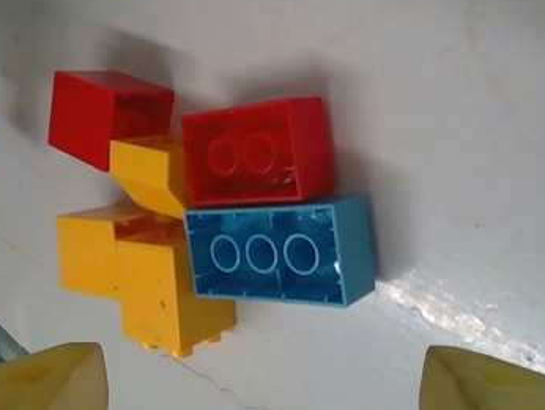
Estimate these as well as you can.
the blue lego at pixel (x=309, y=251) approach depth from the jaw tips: 9.2 cm.
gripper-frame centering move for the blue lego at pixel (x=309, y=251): Right 1.5 cm, down 4.3 cm.
